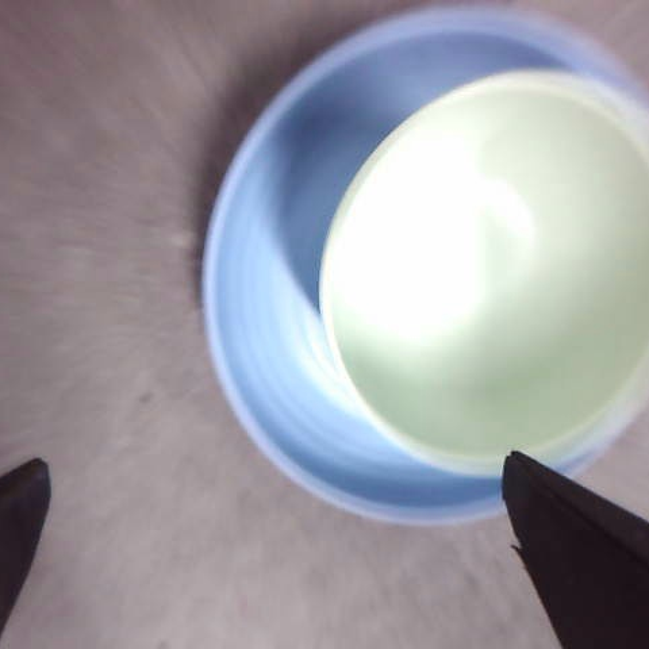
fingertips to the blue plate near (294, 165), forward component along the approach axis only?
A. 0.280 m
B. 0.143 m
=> B
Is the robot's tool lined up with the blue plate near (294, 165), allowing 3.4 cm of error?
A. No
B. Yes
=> A
